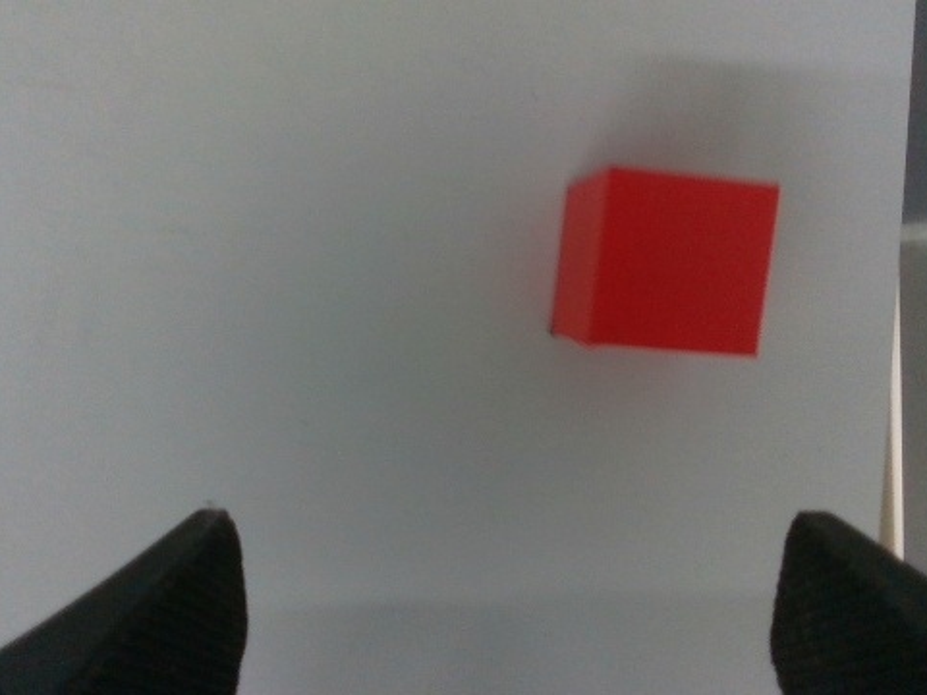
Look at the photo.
How much left-right adjustment before the fingers are lined up with the red cube? Answer: Right by 0.048 m.
Would the red cube remain out ahead of the end effector after it moves 0.27 m forward? (Y/N) Answer: N.
